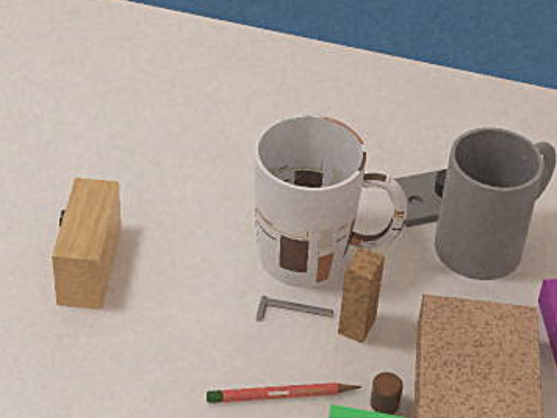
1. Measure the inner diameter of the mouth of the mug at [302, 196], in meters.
about 0.07m
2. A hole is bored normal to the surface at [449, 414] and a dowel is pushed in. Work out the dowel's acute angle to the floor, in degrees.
about 90 deg
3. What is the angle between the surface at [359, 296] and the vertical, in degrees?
about 0 deg
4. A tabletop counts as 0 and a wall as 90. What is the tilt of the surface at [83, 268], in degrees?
about 90 deg
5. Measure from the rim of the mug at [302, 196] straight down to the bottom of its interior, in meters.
about 0.10m
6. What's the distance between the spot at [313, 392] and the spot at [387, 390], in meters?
about 0.05m
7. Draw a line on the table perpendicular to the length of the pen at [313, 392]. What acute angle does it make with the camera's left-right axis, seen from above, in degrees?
about 81 deg
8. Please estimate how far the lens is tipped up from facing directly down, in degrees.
about 45 deg
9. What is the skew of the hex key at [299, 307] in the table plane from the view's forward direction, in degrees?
about 81 deg
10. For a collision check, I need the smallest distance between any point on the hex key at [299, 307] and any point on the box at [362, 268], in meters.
about 0.01m
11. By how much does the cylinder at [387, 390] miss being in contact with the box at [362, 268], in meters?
about 0.04m
